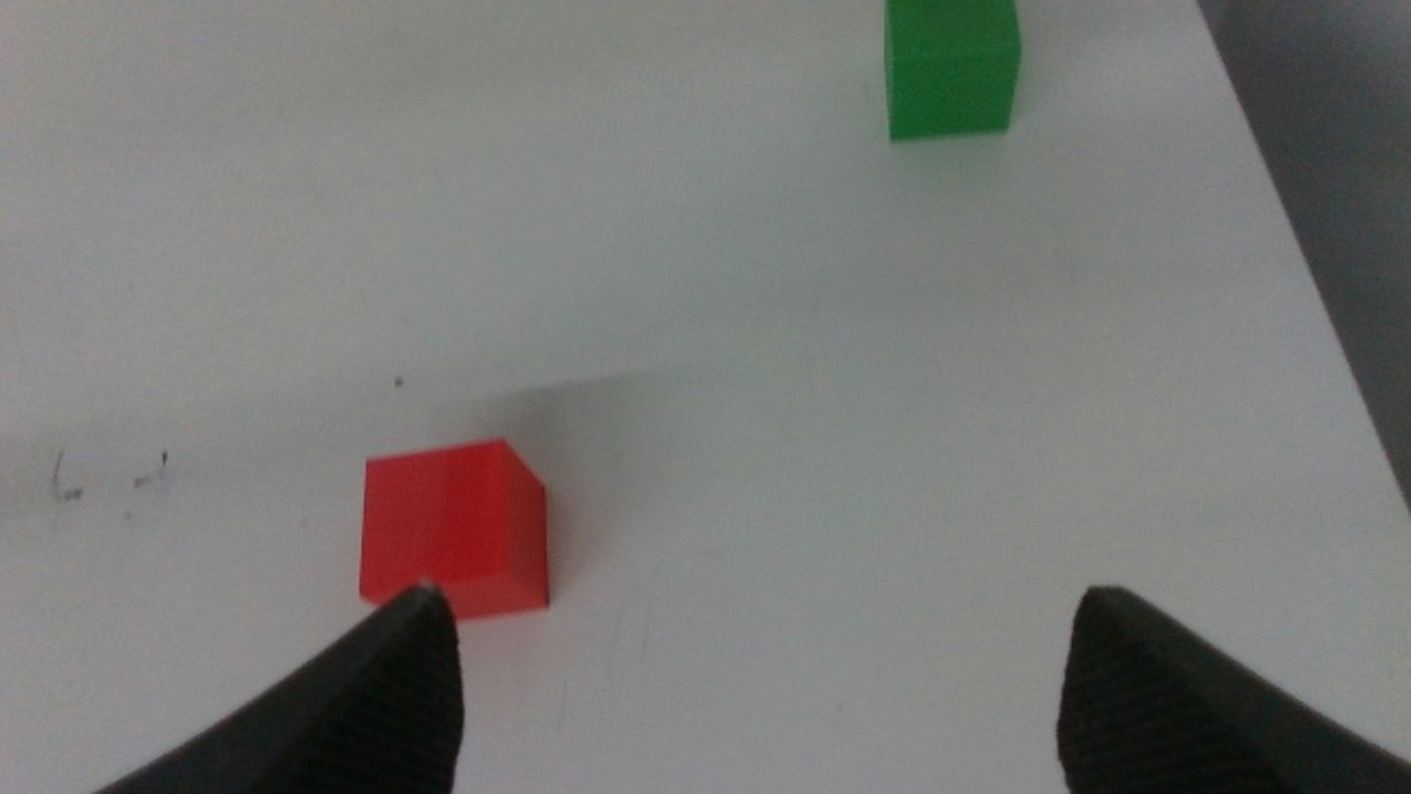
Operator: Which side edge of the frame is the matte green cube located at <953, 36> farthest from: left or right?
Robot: left
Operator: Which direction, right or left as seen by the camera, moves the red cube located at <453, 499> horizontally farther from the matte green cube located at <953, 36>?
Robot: left
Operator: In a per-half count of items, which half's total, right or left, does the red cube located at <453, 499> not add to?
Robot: right
